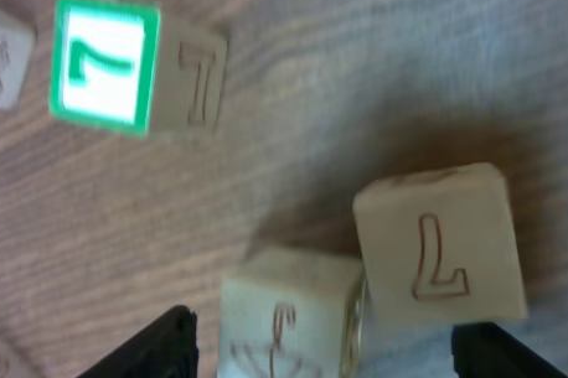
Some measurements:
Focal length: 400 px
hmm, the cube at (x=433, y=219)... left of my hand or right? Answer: right
